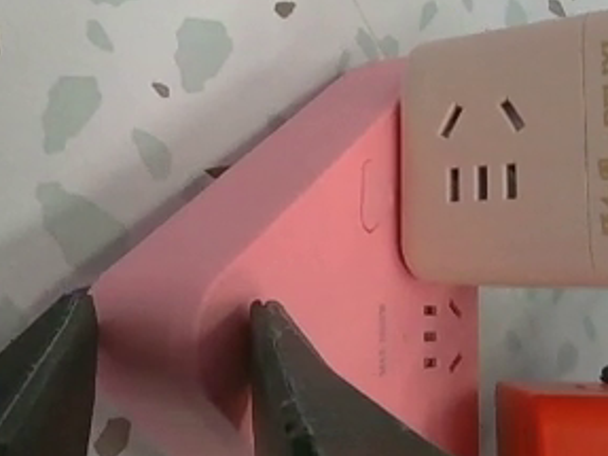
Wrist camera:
<question>Need depth of the point at 513,365 from the camera. (Unit: centimetres)</question>
<answer>29.6 centimetres</answer>
<question>From where this photo was taken, how far away is the point at 456,121? (Unit: centimetres)</question>
<answer>18.8 centimetres</answer>
<question>camera to the point at 215,336 longer than camera to the point at 458,211?</question>
<answer>No</answer>
<question>How far away from the viewer does the point at 340,412 sit? (Unit: centimetres)</question>
<answer>9.3 centimetres</answer>
